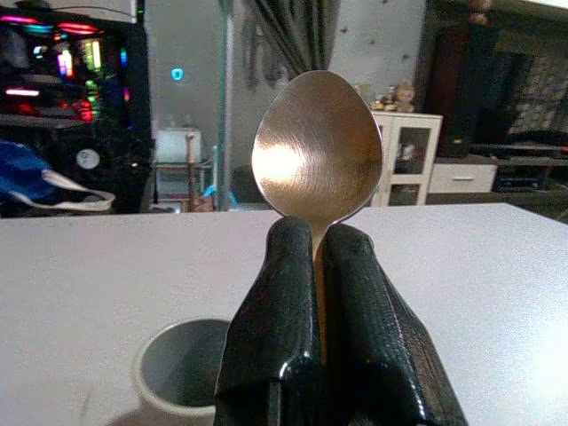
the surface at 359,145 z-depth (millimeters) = 126
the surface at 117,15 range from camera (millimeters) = 1086
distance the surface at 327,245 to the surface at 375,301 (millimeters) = 28
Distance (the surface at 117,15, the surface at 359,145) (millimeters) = 1238
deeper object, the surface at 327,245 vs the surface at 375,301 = surface at 327,245
